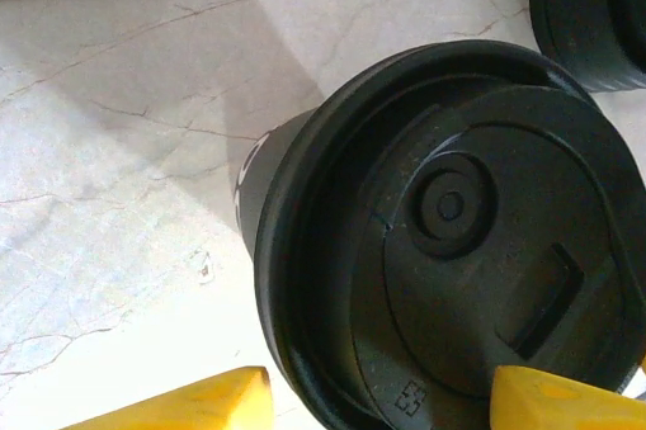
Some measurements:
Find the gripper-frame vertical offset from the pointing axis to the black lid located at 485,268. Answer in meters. You'd move 0.024 m up.
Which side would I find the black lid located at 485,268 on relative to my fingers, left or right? Right.
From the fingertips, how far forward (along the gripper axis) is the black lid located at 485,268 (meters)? Still 0.006 m.
